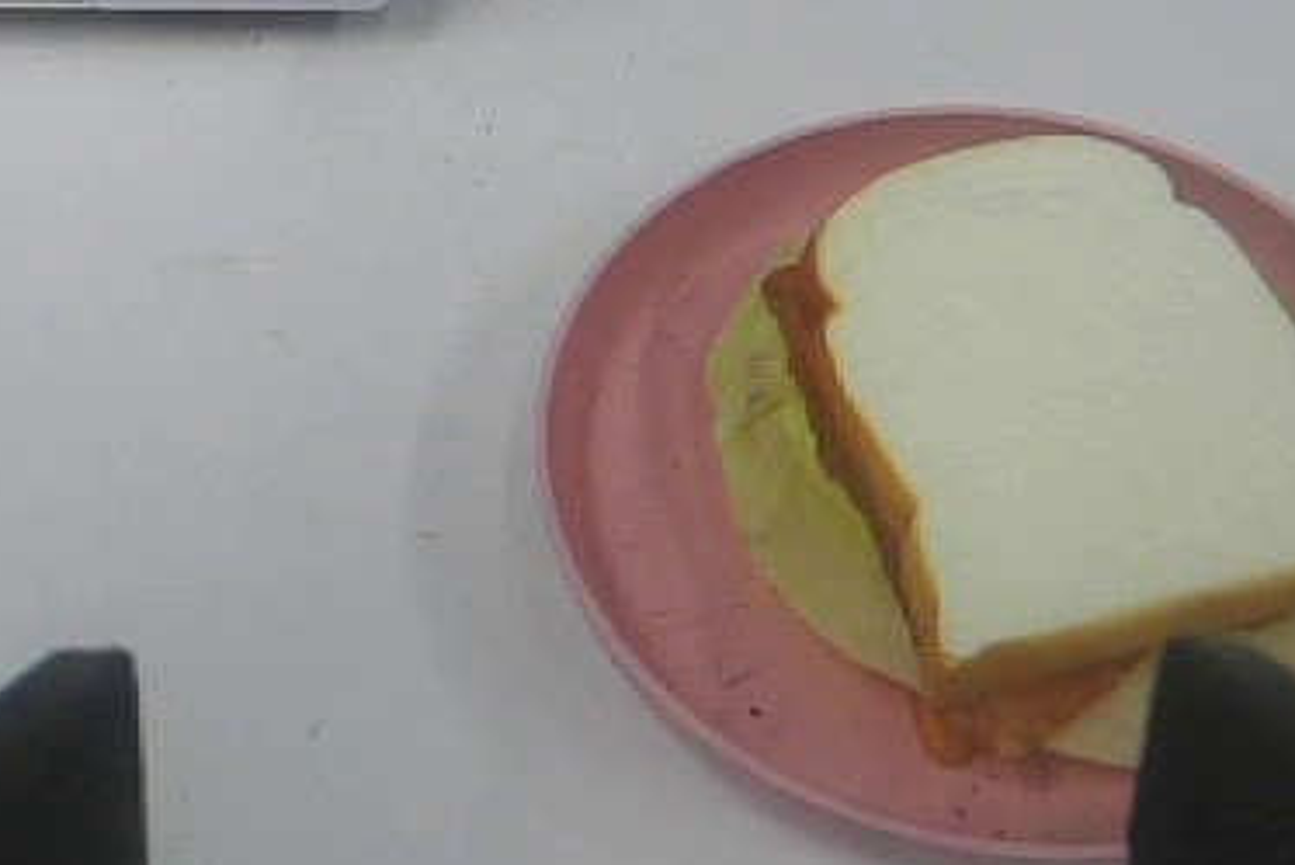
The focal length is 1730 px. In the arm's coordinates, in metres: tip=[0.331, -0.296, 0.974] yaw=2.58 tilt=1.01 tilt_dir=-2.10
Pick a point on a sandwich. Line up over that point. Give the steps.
Sandwich: at (1091, 425)
Spot straight below the gripper: below the image
Offset right in the image ≈ 0.092 m
Offset up in the image ≈ 0.156 m
Image right, in the arm's axes = (cos(yaw), sin(yaw)) = (cos(2.58), sin(2.58)) = (-0.846, 0.533)
Image up, in the arm's axes = (-sin(yaw), cos(yaw)) = (-0.533, -0.846)
Move = offset right × image right + offset up × image up = 0.092 × (-0.846, 0.533) + 0.156 × (-0.533, -0.846) = (-0.161, -0.083) m
Goal = tip + move = (0.331, -0.296) + (-0.161, -0.083) = (0.170, -0.379) m
Distance to move = √((-0.161)² + (-0.083)²) = 0.181 m
Lined up already (within 0.02 m)? 0.181 ≥ 0.02, so no
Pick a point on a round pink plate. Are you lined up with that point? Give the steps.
Round pink plate: at (640, 495)
Spot straight below the gripper: below the image
Offset right in the image ≈ -0.007 m
Offset up in the image ≈ 0.172 m
Image right, in the arm's axes = (cos(yaw), sin(yaw)) = (cos(2.58), sin(2.58)) = (-0.846, 0.533)
Image up, in the arm's axes = (-sin(yaw), cos(yaw)) = (-0.533, -0.846)
Move = offset right × image right + offset up × image up = -0.007 × (-0.846, 0.533) + 0.172 × (-0.533, -0.846) = (-0.086, -0.149) m
Goal = tip + move = (0.331, -0.296) + (-0.086, -0.149) = (0.245, -0.445) m
Distance to move = √((-0.086)² + (-0.149)²) = 0.172 m
Lined up (within 0.02 m)? 0.172 ≥ 0.02, so no
